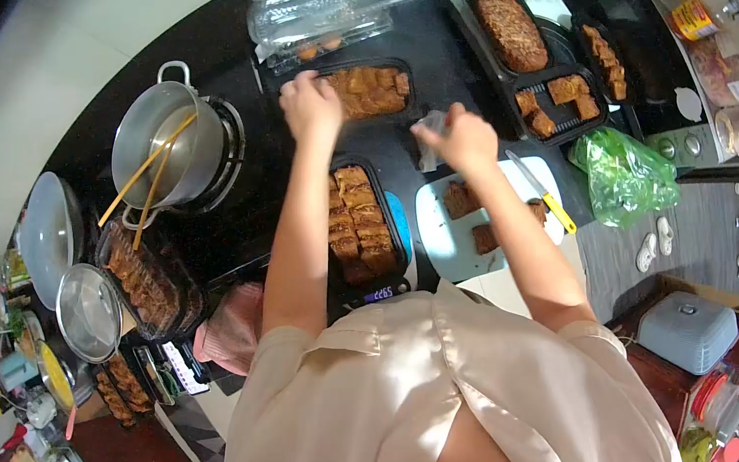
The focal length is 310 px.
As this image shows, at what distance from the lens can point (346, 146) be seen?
1.689 feet

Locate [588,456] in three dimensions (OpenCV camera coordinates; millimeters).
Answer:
(140, 145, 119)

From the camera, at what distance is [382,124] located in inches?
20.18

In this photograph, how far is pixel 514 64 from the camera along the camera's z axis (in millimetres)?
424

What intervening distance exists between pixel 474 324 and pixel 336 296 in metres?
0.328

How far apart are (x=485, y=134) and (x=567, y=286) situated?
0.233 meters

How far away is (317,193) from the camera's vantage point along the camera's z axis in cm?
37.8

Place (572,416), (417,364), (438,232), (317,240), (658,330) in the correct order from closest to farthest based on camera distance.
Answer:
(572,416)
(417,364)
(317,240)
(438,232)
(658,330)

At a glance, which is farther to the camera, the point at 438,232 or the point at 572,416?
the point at 438,232

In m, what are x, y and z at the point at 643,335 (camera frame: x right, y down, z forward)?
(1.281, 0.461, 0.944)

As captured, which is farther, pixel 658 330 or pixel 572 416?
pixel 658 330

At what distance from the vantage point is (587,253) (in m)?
1.295

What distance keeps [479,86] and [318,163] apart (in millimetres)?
365

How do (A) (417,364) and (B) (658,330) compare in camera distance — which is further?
(B) (658,330)

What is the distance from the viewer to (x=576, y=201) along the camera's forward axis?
53.1cm

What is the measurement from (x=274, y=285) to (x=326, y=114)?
22.8 cm

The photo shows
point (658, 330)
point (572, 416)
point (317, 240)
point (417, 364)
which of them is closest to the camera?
point (572, 416)

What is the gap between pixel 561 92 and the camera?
16.92 inches

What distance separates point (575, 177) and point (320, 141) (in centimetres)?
50.9

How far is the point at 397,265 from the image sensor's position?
0.486 meters

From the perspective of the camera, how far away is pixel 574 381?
174mm

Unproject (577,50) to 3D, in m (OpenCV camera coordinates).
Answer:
(0.405, -0.392, 0.440)

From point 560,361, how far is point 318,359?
19.7cm
